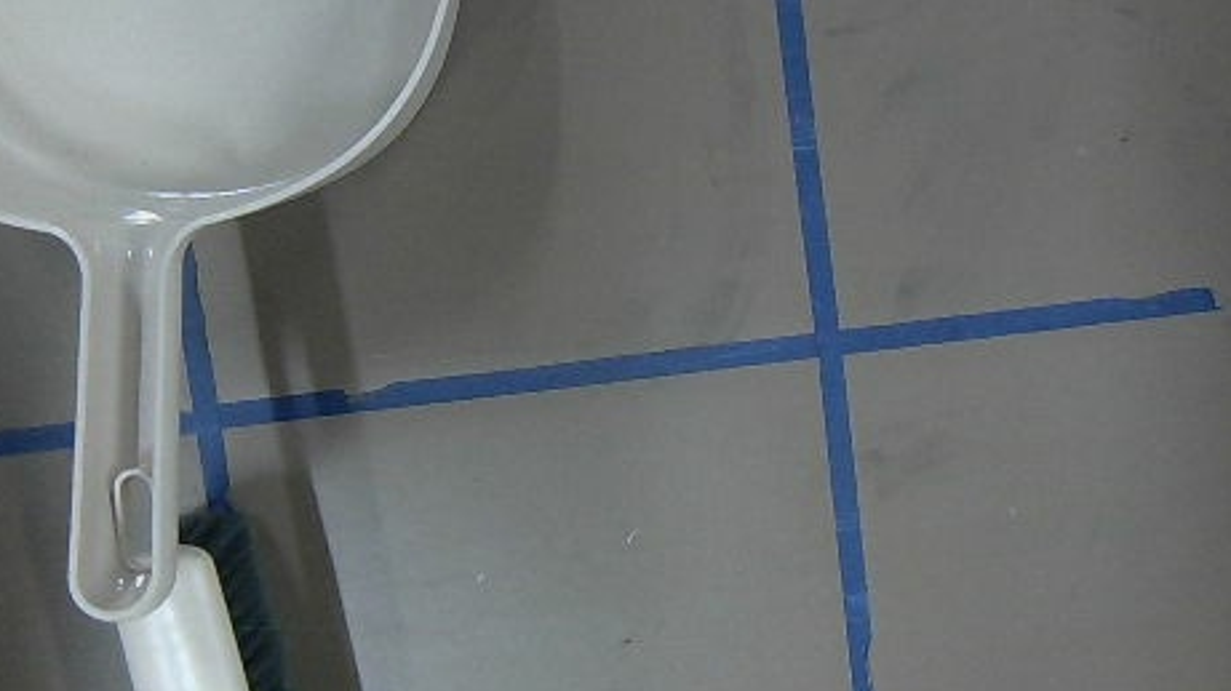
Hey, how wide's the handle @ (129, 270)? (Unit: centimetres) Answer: I'd estimate 3 centimetres.
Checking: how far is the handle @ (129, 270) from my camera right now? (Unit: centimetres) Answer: 41 centimetres from the camera.
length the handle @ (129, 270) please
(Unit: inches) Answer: About 5 inches, I think.
